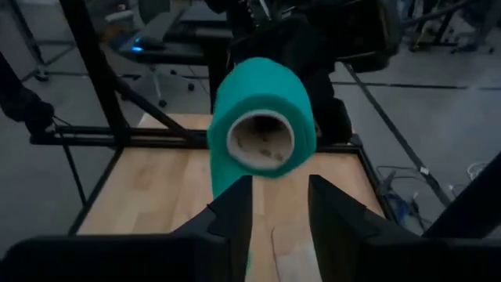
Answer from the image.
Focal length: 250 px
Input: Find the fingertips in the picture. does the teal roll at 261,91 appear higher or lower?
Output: higher
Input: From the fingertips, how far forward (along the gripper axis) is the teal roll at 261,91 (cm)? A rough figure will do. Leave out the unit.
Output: 2
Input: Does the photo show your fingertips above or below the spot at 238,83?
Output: below
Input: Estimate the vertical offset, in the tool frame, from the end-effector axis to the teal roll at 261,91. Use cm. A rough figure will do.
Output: 4 up
